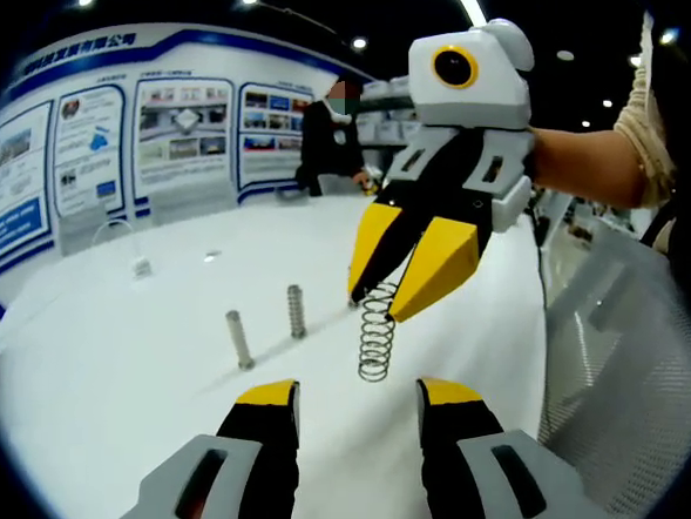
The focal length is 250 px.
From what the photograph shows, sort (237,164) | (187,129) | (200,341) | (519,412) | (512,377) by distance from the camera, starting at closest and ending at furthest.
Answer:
1. (519,412)
2. (512,377)
3. (200,341)
4. (187,129)
5. (237,164)

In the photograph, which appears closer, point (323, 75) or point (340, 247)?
point (340, 247)

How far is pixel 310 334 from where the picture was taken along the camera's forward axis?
25.8 cm

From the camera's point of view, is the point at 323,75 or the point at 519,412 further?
the point at 323,75

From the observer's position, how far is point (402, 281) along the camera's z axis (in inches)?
3.73

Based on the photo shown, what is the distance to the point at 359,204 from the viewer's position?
1144mm

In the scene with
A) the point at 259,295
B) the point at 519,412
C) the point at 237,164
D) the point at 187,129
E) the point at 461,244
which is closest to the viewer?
the point at 461,244

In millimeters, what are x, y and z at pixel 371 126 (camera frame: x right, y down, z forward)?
(285, -1520, 2539)

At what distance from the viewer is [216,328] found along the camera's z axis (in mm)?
257

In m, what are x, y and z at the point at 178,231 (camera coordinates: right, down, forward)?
(-0.564, -0.096, 0.702)

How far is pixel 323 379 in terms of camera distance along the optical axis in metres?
0.20

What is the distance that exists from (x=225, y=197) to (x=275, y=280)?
0.91 m

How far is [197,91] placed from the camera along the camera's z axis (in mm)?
1510

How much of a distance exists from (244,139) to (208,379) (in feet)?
7.88

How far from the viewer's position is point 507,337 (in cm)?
23.8

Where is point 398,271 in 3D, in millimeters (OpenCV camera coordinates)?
(90, 21, 420)

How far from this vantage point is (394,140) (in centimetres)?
238.5

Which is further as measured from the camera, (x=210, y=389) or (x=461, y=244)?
(x=210, y=389)

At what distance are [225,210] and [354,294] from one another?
115.5 centimetres

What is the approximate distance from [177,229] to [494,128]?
36.58 inches

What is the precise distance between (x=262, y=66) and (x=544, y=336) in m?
2.85

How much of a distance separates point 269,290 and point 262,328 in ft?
0.30

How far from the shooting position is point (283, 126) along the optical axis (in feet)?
7.59
